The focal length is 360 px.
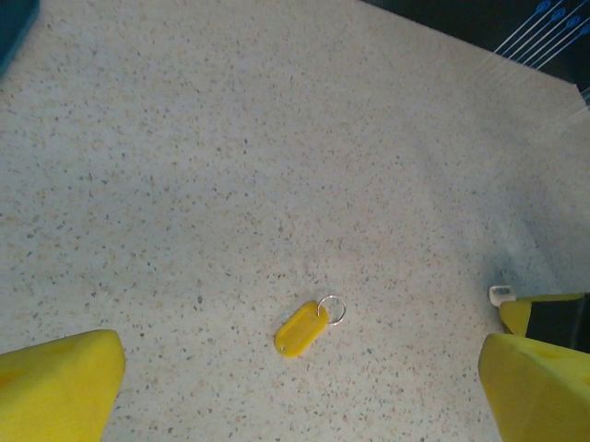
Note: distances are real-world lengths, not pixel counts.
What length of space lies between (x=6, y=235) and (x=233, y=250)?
5.46 inches

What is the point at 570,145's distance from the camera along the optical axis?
22.45 inches

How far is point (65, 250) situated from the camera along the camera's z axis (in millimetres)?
222

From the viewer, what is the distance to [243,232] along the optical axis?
0.907ft

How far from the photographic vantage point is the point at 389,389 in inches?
10.74

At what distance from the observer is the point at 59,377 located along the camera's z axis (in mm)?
71

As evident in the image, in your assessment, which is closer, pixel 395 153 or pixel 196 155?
pixel 196 155

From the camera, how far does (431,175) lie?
39.6cm

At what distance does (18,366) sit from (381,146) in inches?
14.15

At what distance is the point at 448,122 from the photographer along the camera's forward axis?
454 millimetres

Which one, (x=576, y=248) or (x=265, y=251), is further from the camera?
(x=576, y=248)

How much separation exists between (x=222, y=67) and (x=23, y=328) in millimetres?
259

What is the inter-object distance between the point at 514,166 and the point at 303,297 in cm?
37.5

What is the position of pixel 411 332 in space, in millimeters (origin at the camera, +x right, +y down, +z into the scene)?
(98, 95, 302)

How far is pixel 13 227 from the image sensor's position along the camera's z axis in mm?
215

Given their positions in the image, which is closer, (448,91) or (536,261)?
(536,261)

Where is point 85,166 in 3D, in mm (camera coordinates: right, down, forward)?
(-146, -38, 247)
